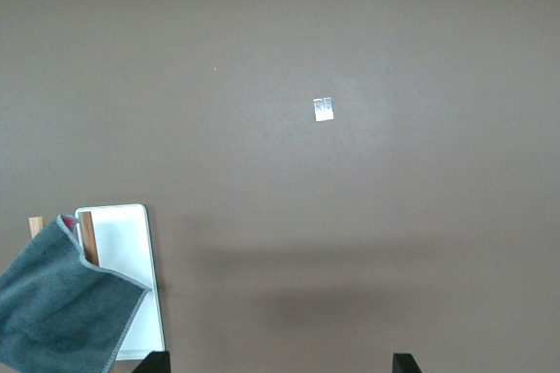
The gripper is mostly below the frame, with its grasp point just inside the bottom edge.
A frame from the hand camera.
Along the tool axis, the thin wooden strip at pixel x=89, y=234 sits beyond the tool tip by 11.9 inches.
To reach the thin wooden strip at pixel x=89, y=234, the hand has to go left.
